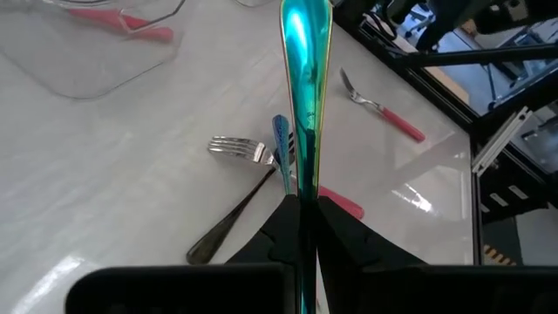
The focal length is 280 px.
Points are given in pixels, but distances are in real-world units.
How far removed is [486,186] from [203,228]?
74.7cm

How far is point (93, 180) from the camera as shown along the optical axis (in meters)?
0.236

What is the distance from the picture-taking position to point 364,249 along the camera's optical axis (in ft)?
0.213

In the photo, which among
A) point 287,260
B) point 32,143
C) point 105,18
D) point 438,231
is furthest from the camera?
point 438,231

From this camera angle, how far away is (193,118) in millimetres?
308

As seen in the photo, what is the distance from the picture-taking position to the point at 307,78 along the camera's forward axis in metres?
0.092

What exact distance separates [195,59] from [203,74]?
2.5 cm

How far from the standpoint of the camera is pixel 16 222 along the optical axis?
0.201 m

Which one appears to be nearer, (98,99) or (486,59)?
(98,99)

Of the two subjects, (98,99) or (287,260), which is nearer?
(287,260)

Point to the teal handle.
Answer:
(304,52)

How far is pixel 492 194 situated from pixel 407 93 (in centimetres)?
38.2

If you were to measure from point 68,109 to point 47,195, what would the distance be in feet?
0.270

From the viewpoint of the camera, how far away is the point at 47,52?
26.9cm

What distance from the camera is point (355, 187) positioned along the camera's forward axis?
0.372 metres

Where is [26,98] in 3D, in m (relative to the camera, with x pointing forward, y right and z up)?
(0.242, -0.221, 0.054)

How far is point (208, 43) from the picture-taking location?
38.1 cm

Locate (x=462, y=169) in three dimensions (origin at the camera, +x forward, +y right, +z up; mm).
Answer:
(541, 350, -18)
